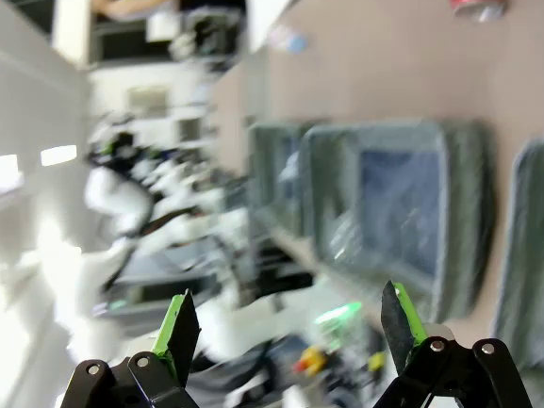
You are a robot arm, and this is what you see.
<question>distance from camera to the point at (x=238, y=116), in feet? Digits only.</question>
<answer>6.0</answer>
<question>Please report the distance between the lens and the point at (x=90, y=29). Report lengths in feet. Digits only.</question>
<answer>16.3</answer>
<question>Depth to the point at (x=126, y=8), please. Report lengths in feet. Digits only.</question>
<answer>8.3</answer>
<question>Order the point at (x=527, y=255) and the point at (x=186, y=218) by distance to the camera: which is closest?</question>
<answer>point at (x=527, y=255)</answer>
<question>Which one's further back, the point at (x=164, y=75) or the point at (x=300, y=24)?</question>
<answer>point at (x=164, y=75)</answer>
